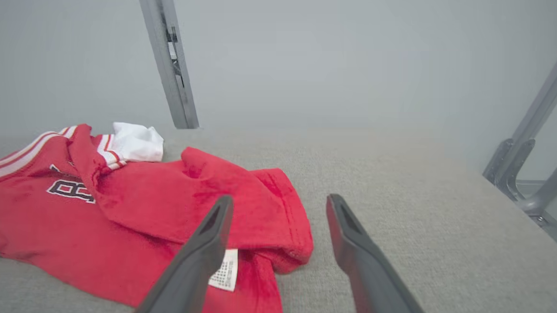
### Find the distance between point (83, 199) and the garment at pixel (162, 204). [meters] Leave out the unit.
0.111

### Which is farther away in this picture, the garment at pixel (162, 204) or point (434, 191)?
point (434, 191)

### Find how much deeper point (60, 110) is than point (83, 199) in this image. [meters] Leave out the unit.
0.457

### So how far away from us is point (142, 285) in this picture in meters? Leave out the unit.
0.156

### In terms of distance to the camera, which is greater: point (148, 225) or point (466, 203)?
point (466, 203)

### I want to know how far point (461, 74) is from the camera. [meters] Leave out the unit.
0.617

